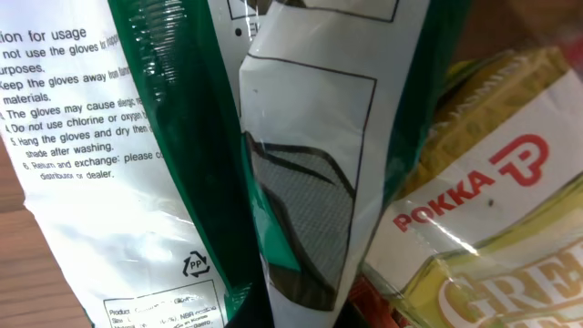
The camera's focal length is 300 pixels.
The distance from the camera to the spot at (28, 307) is 4.2in.
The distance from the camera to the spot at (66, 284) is 4.1in.
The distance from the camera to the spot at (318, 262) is 2.4in.
